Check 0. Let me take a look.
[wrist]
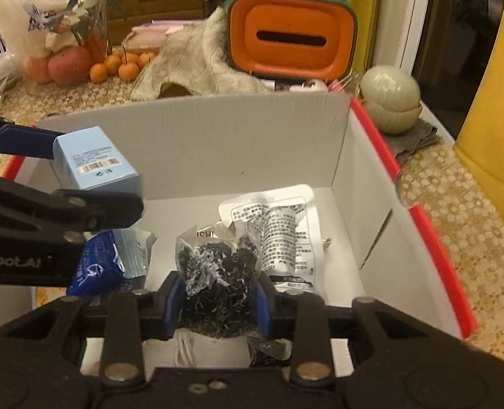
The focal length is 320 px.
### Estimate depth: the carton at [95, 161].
0.157 metres

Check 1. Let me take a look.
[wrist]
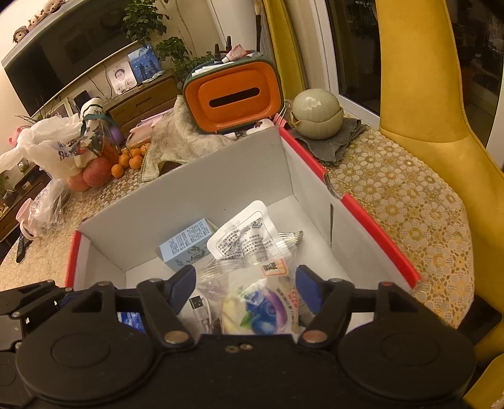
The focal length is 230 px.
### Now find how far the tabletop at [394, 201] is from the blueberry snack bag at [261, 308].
0.238 metres

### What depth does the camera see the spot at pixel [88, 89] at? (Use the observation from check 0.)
0.484 metres

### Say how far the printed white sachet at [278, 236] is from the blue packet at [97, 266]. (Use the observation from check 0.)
0.116 metres

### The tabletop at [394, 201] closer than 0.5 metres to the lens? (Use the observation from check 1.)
yes

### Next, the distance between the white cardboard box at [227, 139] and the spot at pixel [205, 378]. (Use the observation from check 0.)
0.237 metres

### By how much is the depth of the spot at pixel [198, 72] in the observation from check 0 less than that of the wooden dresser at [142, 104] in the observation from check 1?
0.870 metres

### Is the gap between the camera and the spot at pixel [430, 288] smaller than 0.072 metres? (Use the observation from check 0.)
no

